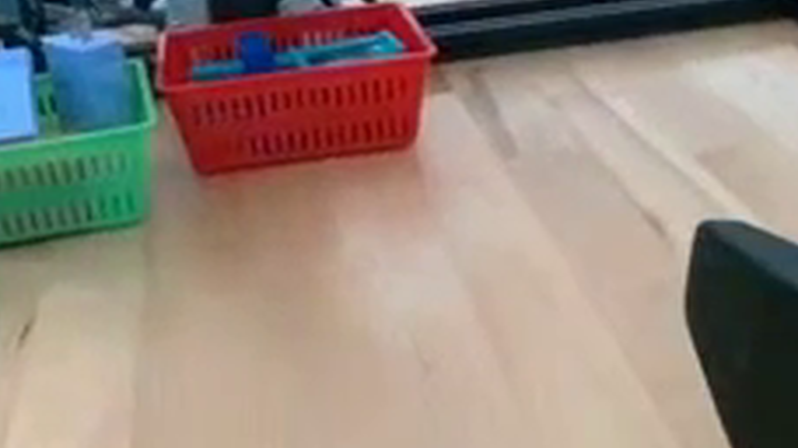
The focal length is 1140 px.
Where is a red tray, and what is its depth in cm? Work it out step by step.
Position in the image: (292, 117)
Opposite edges: (168, 105), (428, 70)
Size in the image = sqrt((428 - 168)**2 + (105 - 70)**2) = 262 px
Physical size ~ 14.2 cm
Depth = focal length * physical size / size in the image = 1140 * 14.2 / 262 = 61.8 cm
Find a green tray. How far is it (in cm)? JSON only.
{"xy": [57, 187], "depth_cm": 56.7}
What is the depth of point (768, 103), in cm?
63.5
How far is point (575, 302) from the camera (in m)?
0.469
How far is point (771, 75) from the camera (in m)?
0.674
